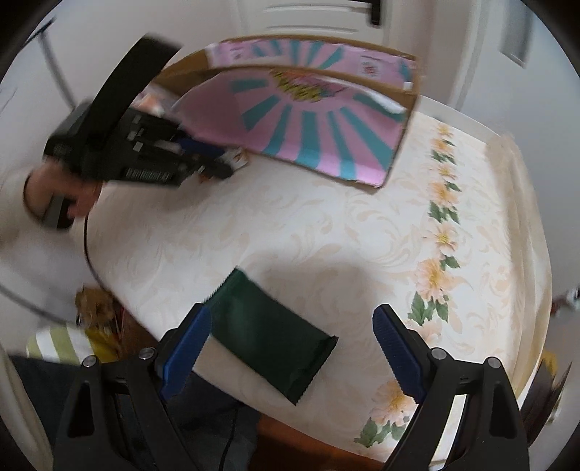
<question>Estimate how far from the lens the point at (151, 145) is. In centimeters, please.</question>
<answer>approximately 13.4 cm</answer>
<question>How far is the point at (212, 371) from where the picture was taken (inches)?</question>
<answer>approximately 5.2 in</answer>
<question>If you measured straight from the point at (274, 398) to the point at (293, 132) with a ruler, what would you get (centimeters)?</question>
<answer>approximately 21.2 cm</answer>
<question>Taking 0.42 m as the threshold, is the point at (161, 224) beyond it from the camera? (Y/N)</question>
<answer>N</answer>
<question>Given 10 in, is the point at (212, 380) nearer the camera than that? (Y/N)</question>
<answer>Y</answer>
